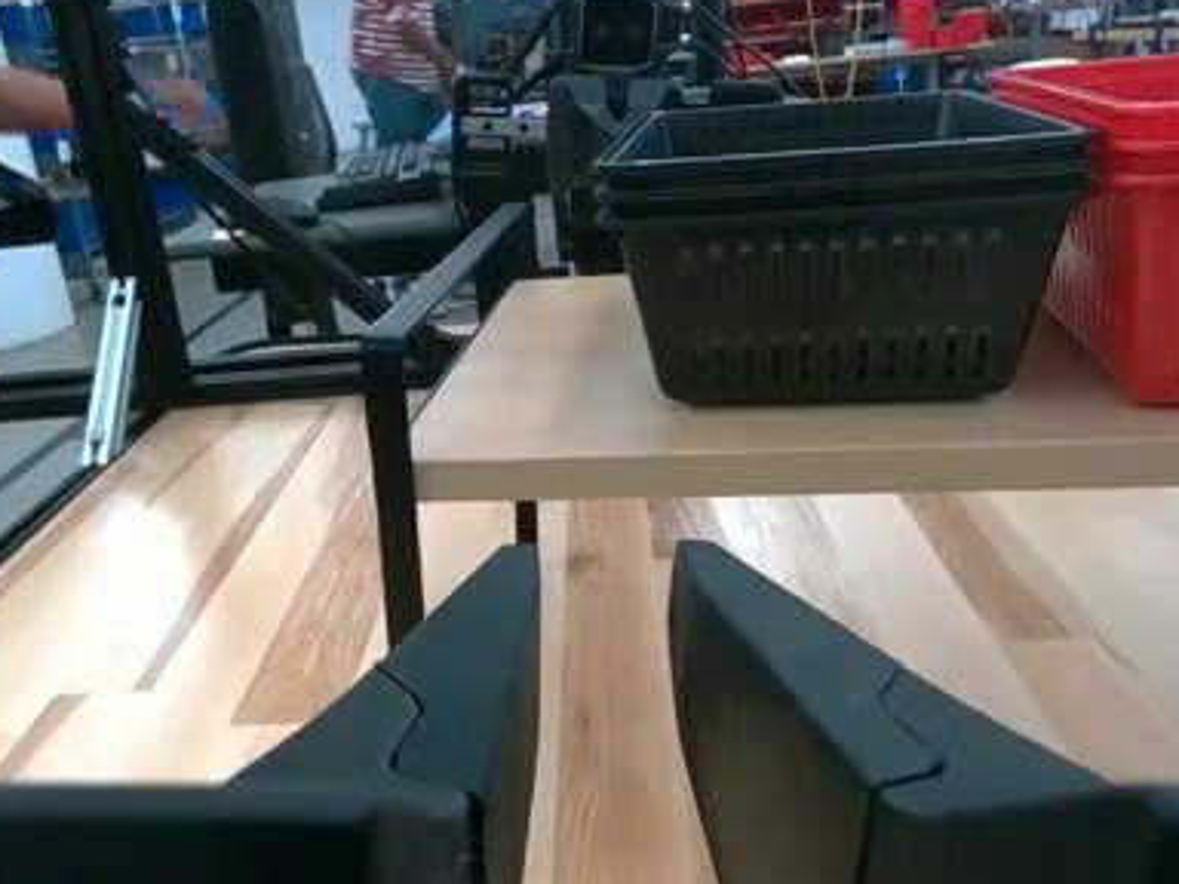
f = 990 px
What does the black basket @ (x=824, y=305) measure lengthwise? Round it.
4 inches.
